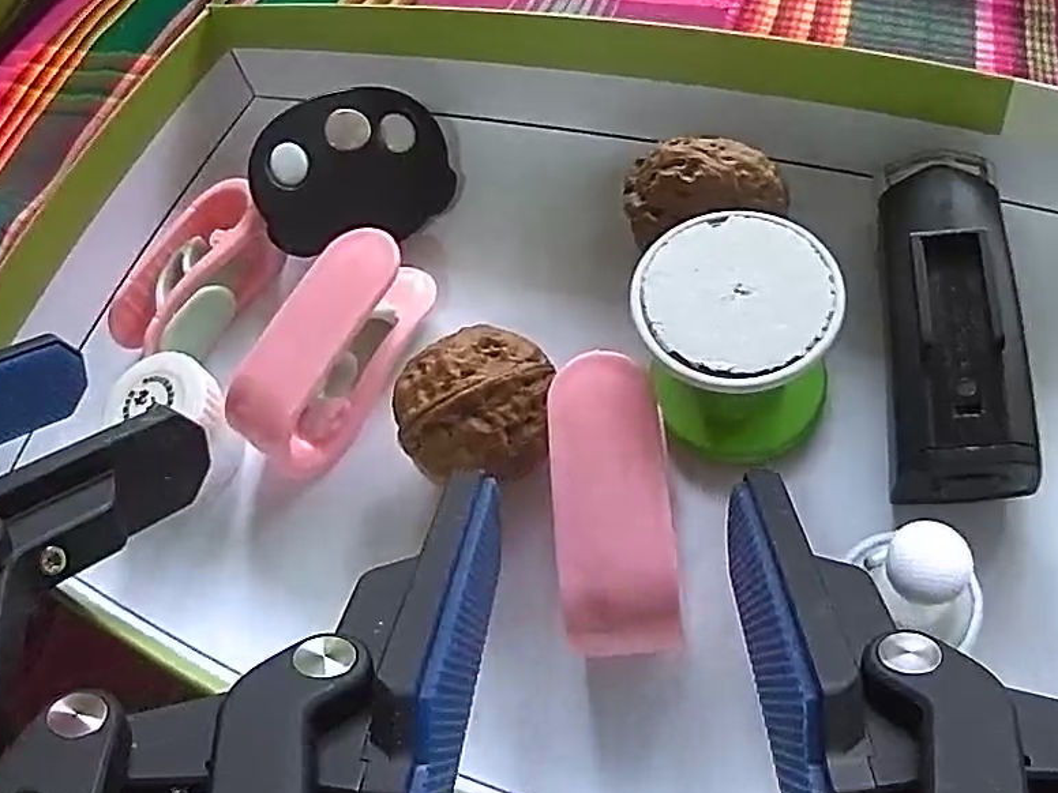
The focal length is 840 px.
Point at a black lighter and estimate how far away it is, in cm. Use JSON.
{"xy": [956, 356], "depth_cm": 13.1}
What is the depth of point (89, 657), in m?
0.138
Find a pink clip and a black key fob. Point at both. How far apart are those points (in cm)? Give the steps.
Pink clip: pixel (615, 533), depth ≈ 11.8 cm
Black key fob: pixel (349, 165), depth ≈ 17.7 cm
Difference across the image ≈ 8.5 cm
Depth difference = 17.7 − 11.8 = 5.9 cm
Straight-line distance = √(difference across the image² + depth difference²) = √(8.5² + 5.9²) = 10.3 cm
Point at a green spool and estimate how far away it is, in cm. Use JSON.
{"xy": [738, 335], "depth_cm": 12.6}
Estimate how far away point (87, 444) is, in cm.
11.3
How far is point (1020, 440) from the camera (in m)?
0.121
